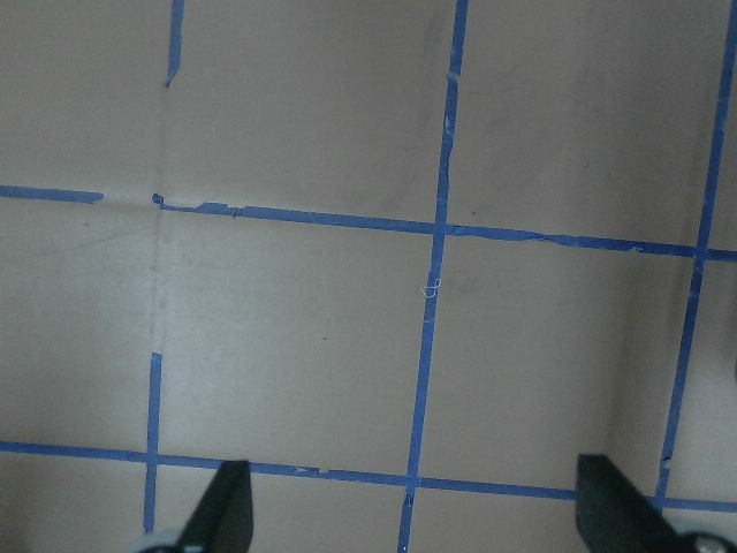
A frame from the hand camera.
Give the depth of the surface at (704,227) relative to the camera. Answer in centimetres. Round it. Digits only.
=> 48
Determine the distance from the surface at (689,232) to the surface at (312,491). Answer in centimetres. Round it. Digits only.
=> 42
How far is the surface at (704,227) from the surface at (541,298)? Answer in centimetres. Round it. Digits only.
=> 16
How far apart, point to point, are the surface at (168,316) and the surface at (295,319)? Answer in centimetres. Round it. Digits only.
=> 12
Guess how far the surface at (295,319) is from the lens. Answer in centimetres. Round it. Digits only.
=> 49
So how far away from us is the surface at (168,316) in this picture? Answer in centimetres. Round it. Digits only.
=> 49
